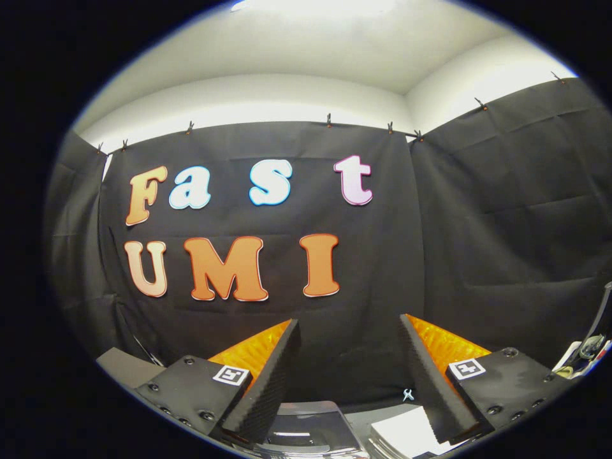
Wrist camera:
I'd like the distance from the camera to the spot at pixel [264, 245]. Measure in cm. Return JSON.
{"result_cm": 90.8}
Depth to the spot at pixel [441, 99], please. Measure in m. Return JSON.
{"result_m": 1.021}
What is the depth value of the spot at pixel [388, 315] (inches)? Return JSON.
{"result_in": 35.4}
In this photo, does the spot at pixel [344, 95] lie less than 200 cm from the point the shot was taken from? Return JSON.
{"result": true}
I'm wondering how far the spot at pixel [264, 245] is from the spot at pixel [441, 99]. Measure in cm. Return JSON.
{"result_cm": 167.8}
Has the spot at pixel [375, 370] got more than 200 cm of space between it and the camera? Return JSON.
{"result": false}
